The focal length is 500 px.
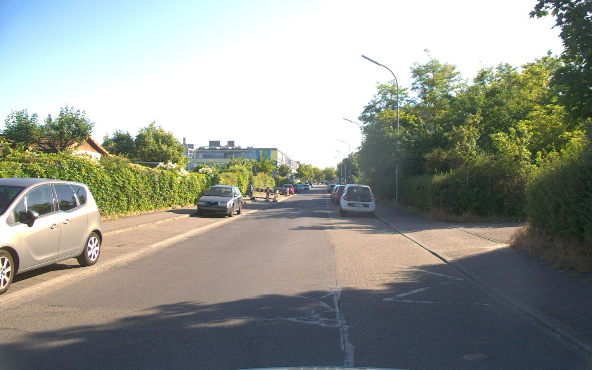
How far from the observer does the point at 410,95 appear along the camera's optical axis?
4548 centimetres

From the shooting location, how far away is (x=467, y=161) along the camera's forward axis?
20.6 metres

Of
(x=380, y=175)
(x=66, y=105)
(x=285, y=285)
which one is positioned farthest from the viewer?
(x=380, y=175)

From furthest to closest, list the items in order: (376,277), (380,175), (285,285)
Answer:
(380,175) > (376,277) > (285,285)

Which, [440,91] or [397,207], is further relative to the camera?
[440,91]

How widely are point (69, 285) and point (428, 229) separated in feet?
43.1

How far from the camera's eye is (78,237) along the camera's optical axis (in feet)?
29.9

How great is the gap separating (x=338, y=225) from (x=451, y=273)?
411 inches

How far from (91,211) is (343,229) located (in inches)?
384

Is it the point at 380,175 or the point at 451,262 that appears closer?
the point at 451,262

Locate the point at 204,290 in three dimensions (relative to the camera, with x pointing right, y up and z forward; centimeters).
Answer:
(-135, -145, 699)

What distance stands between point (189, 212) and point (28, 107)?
8170mm

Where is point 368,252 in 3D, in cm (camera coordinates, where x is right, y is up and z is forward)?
(153, -153, 1132)

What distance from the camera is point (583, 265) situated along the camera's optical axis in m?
8.52

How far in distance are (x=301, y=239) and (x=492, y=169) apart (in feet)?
34.1

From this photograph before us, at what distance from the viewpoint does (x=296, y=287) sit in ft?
23.6

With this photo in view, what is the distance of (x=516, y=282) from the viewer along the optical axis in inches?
320

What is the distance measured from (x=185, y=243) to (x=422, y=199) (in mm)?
13590

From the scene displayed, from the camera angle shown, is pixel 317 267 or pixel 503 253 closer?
pixel 317 267

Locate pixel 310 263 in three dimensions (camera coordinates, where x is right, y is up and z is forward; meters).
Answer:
(0.18, -1.49, 9.56)

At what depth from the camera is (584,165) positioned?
9.04 m

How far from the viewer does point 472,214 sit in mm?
19895

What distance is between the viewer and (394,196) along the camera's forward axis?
1301 inches
